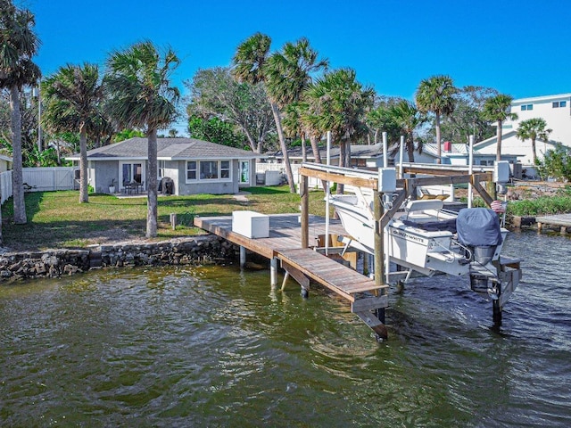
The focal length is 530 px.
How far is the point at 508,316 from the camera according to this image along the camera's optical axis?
11875 mm

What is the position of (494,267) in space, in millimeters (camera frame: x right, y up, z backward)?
(4281, -1086, -10906)

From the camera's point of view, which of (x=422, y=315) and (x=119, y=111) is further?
(x=119, y=111)

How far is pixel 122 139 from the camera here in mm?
40906

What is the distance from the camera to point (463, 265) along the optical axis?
1005 centimetres

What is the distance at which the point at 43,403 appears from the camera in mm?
8023

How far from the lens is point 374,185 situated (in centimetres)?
969

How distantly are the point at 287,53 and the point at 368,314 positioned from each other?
69.6 ft

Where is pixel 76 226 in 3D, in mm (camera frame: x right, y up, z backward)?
(-7366, -424, -18766)

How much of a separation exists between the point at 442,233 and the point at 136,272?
9214 mm

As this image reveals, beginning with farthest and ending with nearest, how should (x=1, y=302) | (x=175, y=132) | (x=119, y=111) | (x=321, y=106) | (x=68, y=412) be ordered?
(x=175, y=132), (x=321, y=106), (x=119, y=111), (x=1, y=302), (x=68, y=412)

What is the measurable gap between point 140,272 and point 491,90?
212ft

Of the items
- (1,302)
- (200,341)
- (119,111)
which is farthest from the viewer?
(119,111)

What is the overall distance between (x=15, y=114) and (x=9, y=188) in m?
10.4

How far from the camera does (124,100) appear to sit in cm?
1616

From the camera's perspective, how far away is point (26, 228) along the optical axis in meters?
18.0

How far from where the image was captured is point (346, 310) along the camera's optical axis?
12367 millimetres

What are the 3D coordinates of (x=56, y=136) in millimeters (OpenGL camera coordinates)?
(-17778, 5995, -41406)

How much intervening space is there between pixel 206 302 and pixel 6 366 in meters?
4.74

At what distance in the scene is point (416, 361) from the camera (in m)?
9.56

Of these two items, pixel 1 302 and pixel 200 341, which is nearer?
pixel 200 341

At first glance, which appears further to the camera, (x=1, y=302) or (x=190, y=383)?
(x=1, y=302)

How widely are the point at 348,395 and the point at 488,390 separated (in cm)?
226
